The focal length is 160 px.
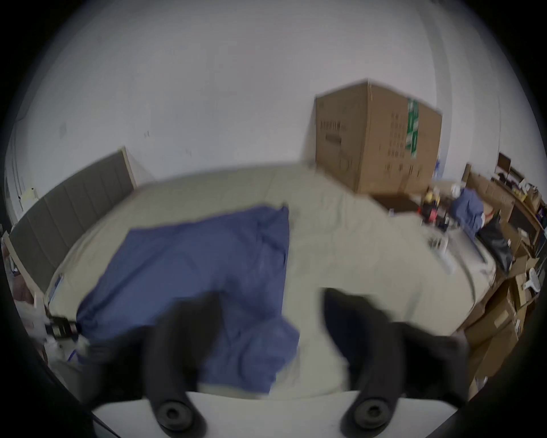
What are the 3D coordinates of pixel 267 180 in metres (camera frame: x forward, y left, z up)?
(0.806, 0.034, 0.196)

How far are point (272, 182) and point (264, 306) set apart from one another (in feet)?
2.029

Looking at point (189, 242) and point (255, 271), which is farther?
point (189, 242)

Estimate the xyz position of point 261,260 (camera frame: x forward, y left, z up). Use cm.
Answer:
(36.8, 2.9, -9.5)

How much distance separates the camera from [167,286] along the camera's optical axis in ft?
1.008

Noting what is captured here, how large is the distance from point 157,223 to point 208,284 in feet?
1.298

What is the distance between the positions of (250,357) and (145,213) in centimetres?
75.6

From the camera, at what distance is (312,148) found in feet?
3.630

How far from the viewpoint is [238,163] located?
1112 millimetres

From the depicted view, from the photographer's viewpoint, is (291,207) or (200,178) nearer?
(291,207)

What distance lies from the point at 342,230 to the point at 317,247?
111mm

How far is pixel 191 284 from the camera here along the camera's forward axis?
0.316 m

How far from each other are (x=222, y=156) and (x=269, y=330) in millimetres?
1110

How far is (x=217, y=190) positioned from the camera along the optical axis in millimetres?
743

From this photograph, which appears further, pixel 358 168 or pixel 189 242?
pixel 358 168

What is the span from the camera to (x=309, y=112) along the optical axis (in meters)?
0.949

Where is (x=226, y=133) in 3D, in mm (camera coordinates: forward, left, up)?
(979, 324, 592)

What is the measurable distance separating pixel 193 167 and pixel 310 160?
0.884 m

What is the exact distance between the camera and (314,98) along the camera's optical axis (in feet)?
2.931

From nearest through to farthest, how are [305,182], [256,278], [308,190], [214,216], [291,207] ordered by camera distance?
[256,278]
[214,216]
[291,207]
[308,190]
[305,182]

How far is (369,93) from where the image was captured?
405 mm

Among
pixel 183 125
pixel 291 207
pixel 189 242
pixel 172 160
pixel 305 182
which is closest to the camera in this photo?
pixel 189 242

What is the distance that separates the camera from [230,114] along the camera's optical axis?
35.83 inches
